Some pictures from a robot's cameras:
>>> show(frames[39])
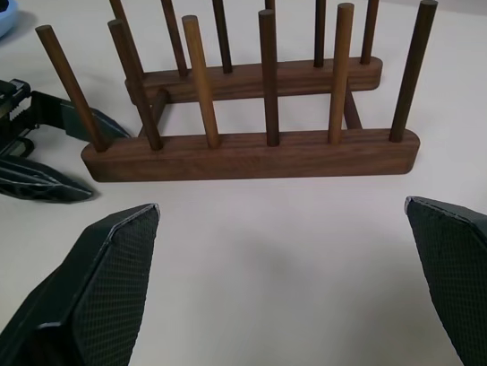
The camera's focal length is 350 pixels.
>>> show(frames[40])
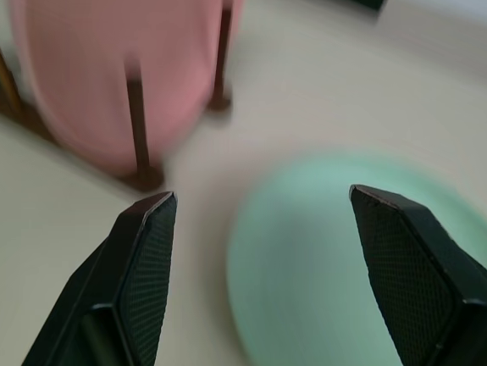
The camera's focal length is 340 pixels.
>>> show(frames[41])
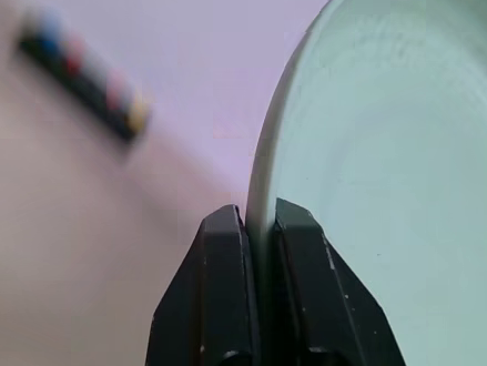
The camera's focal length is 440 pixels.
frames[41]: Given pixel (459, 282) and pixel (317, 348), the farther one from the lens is pixel (459, 282).
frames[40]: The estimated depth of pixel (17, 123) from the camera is 25cm.
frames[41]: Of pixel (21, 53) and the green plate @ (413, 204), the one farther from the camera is pixel (21, 53).
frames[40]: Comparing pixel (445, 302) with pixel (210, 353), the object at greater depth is pixel (210, 353).
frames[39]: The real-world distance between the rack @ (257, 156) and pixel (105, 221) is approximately 15cm.
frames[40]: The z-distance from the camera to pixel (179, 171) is 26cm.
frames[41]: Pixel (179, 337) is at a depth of 6cm.
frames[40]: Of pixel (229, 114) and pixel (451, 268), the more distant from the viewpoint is pixel (229, 114).
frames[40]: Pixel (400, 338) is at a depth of 8cm.
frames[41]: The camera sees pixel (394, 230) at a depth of 14cm.
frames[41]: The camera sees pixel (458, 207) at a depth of 17cm.
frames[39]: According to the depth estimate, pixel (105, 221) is 8cm from the camera.
